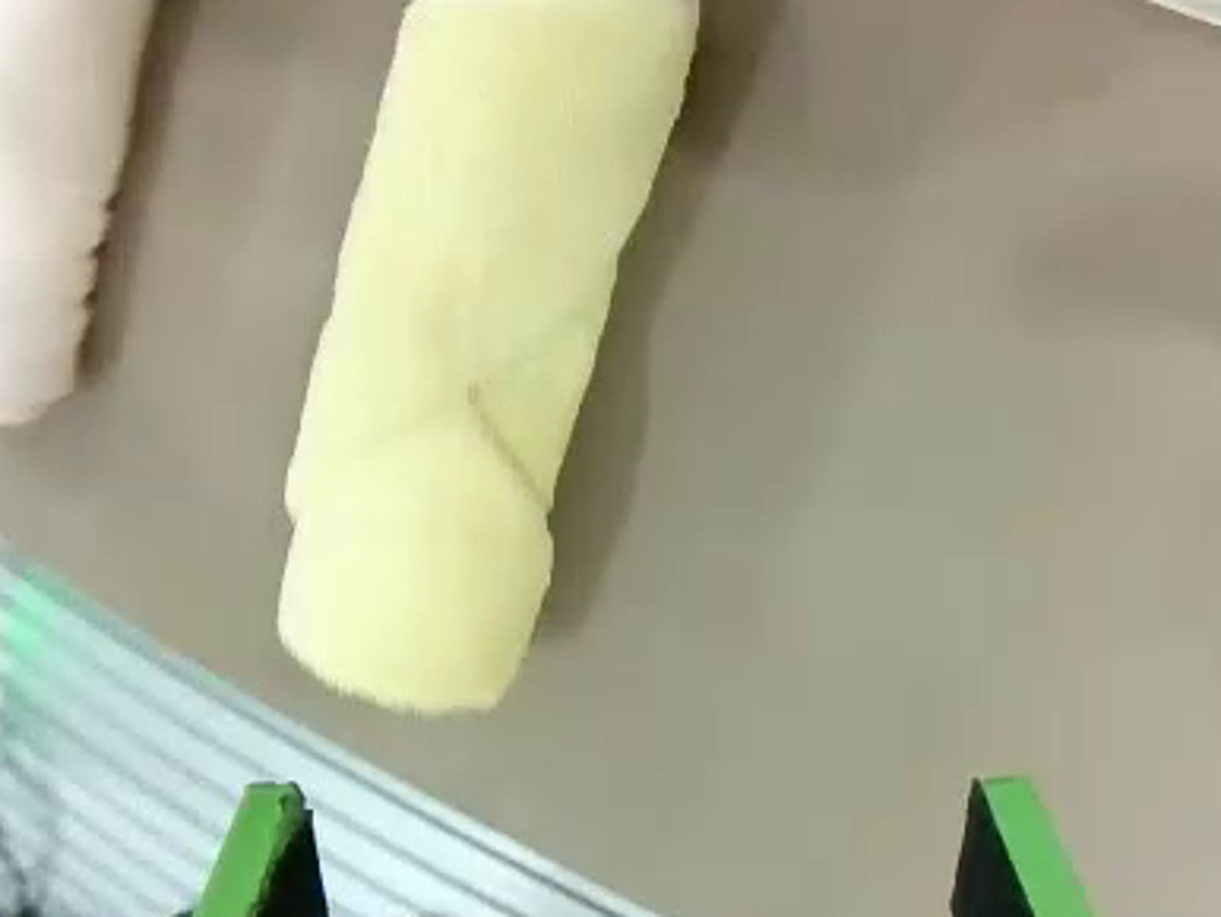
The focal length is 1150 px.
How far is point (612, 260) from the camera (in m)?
0.302
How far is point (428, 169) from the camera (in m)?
0.276
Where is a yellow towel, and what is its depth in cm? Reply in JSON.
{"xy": [482, 317], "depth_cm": 28.6}
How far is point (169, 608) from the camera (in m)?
0.427
